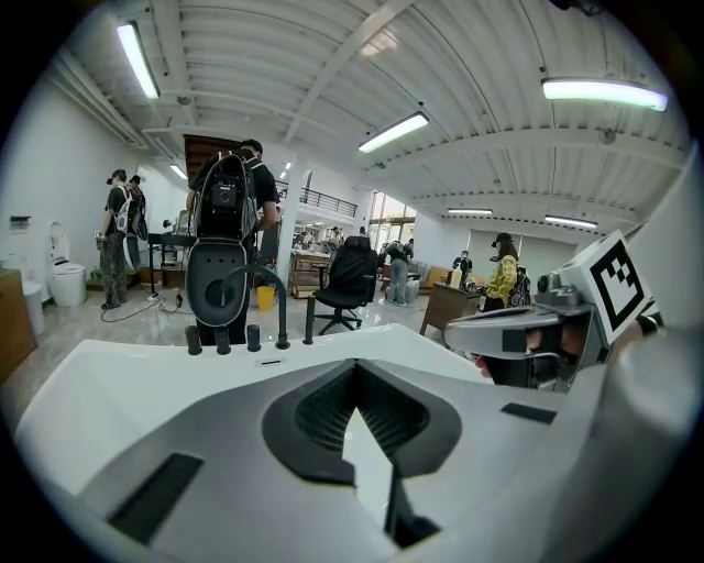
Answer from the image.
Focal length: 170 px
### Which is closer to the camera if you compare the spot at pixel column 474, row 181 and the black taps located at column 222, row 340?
black taps located at column 222, row 340

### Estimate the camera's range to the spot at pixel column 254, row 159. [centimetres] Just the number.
76.5

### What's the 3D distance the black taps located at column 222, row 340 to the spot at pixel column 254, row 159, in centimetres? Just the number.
97.0

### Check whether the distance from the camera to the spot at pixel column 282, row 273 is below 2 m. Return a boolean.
false

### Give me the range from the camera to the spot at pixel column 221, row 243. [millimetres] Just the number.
706

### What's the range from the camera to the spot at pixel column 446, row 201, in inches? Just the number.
144.5

